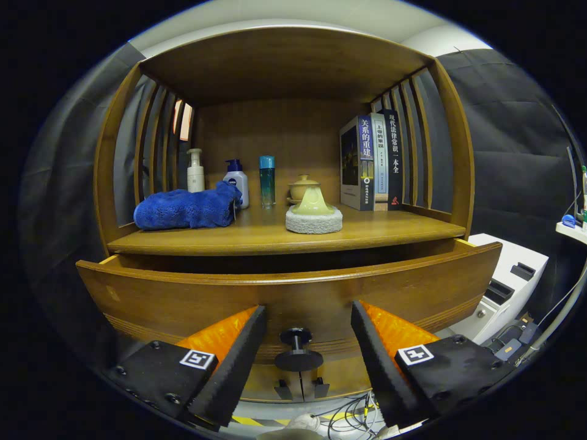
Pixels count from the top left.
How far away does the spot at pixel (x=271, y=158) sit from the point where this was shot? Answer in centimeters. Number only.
47.0
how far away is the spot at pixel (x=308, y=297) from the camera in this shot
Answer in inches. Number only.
5.2
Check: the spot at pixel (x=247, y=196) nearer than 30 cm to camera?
No
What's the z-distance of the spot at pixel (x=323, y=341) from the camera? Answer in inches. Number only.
5.6
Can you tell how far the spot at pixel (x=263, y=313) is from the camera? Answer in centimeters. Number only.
12.6
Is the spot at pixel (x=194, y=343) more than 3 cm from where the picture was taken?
Yes
